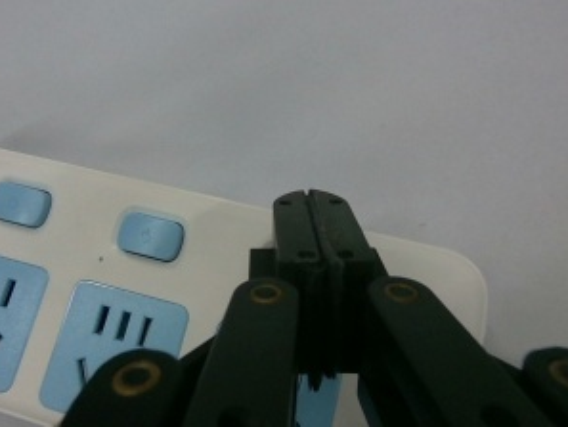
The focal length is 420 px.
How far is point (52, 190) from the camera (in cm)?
12.3
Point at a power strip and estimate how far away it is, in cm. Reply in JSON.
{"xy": [69, 265], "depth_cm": 11.7}
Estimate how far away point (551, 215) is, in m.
0.139
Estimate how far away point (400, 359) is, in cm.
5.8
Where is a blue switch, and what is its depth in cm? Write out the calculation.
Position in the image: (18, 205)
Opposite edges: (14, 223), (24, 186)
Size in pixels = √((24 − 14)² + (223 − 186)²) = 38 px
Physical size ≈ 1.1 cm
Distance = focal length × physical size ÷ size in pixels = 420 × 1.1 ÷ 38 = 12.2 cm
